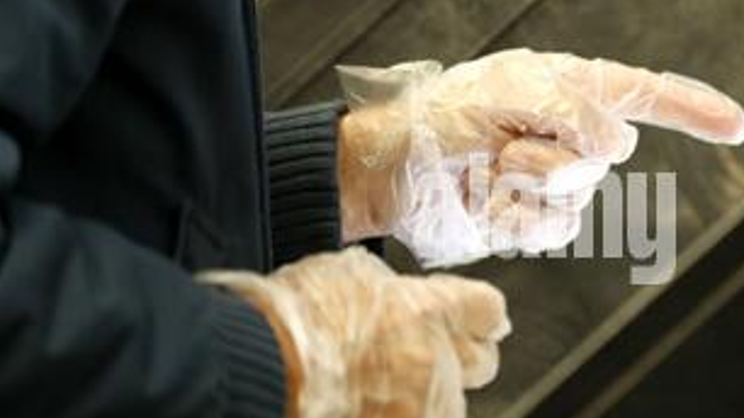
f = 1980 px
Straight-line distance, the ribbed knit cuff at (241,407) to the latex glove at (502,147): 32.4 cm.
For the latex glove at (502,147), the width is 10.3 cm.
In this photo, of the latex glove at (502,147) and the ribbed knit cuff at (241,407), the one closer to the camera is the ribbed knit cuff.
